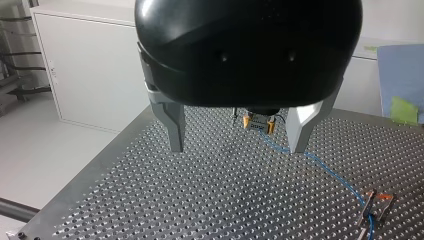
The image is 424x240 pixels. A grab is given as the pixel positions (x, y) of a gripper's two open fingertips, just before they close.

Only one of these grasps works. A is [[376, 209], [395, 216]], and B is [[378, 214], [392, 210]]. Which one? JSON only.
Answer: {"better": "A", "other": "too_narrow"}

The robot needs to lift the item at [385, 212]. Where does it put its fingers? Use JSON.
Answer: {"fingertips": [[376, 209], [395, 215]]}

